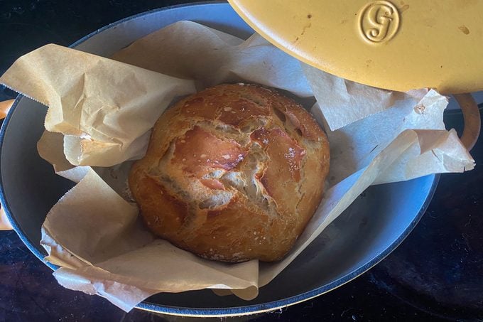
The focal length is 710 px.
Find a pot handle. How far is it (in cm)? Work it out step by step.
Position in the image: (469, 119)
Edges: (466, 93), (472, 147)
Span in the image = √((472 - 466)² + (147 - 93)²) = 54 px
Actual span ≈ 4.7 cm
Distance = focal length · actual span / span in the image = 710 · 4.7 / 54 = 61.8 cm
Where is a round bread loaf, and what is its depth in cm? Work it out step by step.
Position in the image: (231, 173)
Edges: (138, 202), (328, 145)
Span in the image = √((328 - 138)² + (202 - 145)²) = 198 px
Actual span ≈ 18.3 cm
Distance = focal length · actual span / span in the image = 710 · 18.3 / 198 = 65.6 cm
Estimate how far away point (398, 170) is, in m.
0.652
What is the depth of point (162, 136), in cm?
68.2
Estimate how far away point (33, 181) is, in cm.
69.0
